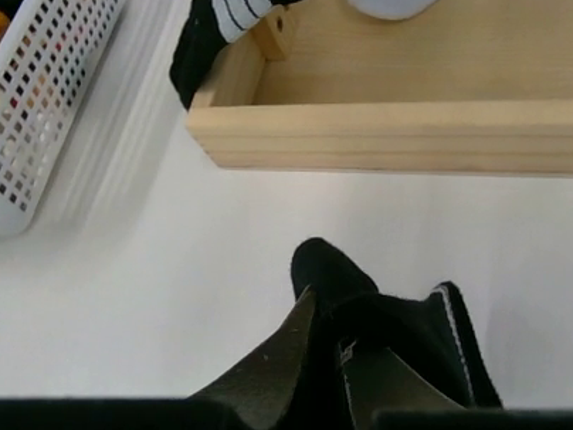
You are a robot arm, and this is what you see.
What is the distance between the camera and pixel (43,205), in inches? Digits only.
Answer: 17.5
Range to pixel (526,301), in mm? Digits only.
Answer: 281
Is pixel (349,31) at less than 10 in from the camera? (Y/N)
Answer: N
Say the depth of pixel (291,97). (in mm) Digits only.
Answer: 400
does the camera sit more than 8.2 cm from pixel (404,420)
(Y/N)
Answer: N
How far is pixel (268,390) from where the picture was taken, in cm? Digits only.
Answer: 8.2
